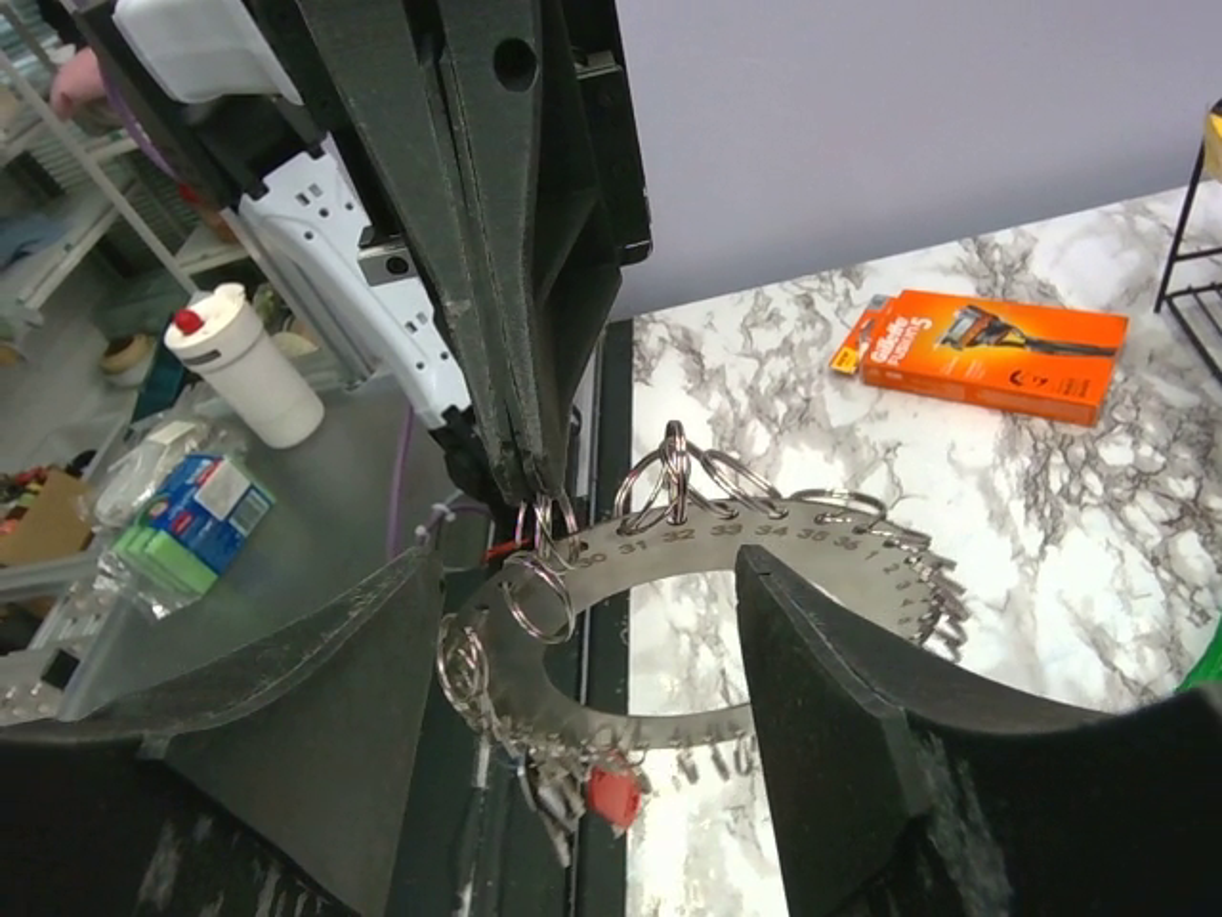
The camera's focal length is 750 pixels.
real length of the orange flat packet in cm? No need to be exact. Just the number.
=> 20
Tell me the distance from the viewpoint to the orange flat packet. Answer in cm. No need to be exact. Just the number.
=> 59
